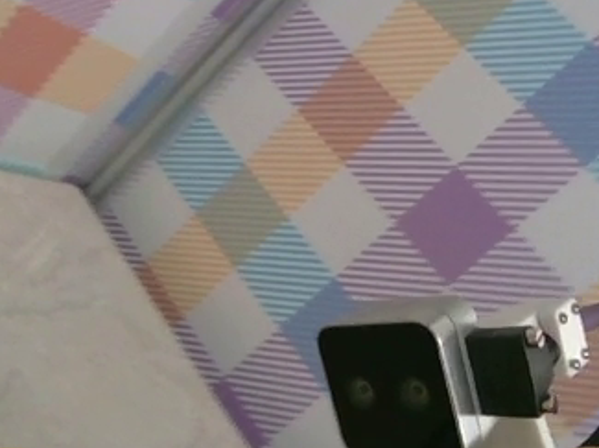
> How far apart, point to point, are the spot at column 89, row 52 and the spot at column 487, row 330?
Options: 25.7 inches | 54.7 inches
25.7 inches
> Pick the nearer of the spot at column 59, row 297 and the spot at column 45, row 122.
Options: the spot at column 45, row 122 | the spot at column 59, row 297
the spot at column 59, row 297
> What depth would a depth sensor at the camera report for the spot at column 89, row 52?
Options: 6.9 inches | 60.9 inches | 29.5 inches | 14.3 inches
29.5 inches
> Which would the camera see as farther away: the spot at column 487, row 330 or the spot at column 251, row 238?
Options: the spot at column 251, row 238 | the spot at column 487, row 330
the spot at column 251, row 238
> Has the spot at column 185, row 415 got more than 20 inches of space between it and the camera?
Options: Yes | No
Yes
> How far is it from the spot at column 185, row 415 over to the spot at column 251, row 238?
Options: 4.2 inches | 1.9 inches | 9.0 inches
9.0 inches
